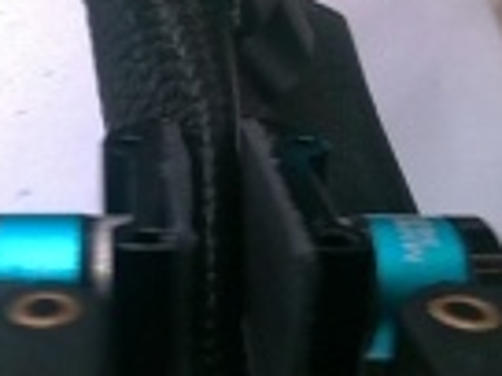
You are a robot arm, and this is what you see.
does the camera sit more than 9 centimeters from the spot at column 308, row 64 yes
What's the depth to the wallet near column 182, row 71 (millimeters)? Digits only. 119
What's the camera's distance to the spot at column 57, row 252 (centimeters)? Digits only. 8.7
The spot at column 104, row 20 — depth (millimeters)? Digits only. 129
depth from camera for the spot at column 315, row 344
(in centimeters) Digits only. 8.4
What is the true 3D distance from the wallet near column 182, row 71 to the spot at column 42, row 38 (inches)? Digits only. 11.7
